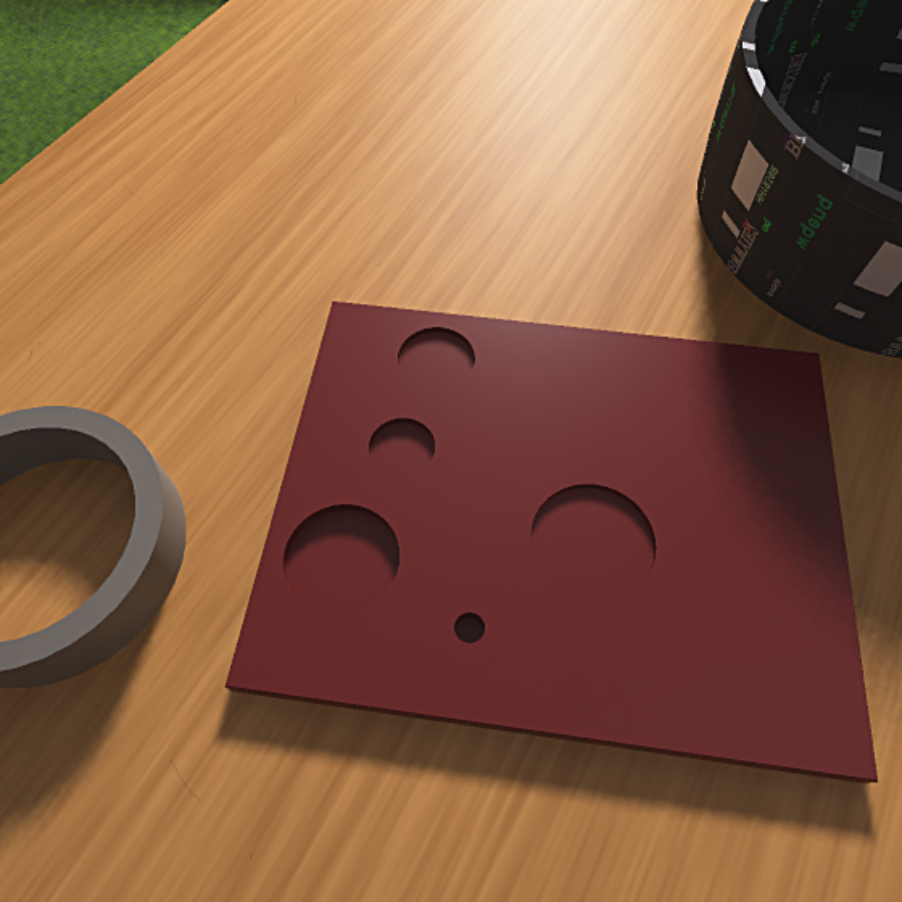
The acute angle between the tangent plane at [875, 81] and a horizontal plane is 85 deg.
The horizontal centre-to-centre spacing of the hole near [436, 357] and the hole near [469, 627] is 0.11m.
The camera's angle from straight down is 28 deg.
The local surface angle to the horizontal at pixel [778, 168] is 89 deg.
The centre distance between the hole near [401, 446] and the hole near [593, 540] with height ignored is 0.08m.
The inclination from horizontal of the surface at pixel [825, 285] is 86 deg.
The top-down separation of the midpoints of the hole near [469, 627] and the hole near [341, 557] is 0.05m.
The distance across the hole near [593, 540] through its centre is 0.04m.
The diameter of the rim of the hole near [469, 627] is 0.01m.
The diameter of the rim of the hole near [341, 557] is 0.04m.
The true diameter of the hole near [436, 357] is 0.03m.
